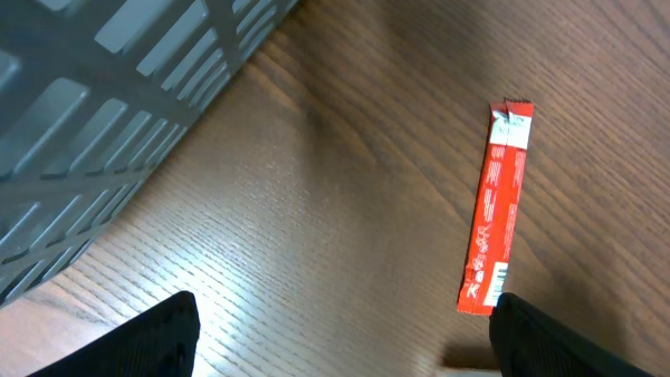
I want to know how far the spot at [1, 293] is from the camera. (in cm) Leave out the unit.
15.1
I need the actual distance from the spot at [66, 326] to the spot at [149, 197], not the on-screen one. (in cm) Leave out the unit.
9.6
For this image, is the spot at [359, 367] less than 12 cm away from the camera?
no
